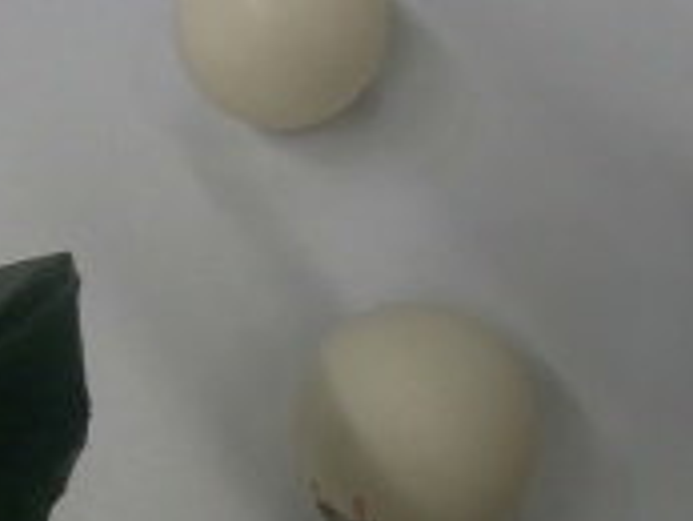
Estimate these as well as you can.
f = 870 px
1. plain ball visible?
yep
2. 22 cm — is the spot at pixel (182, 6) closer than that to the camera?
yep
3. What depth does the camera see the spot at pixel (618, 338) at? In cm, please.
16.2
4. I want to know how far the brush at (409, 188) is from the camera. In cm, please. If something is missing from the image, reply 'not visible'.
not visible
5. Give a pixel on a marked ball, and its distance along the optical axis in cm. If something is missing from the image, reply 'not visible'.
(414, 434), 12.3 cm
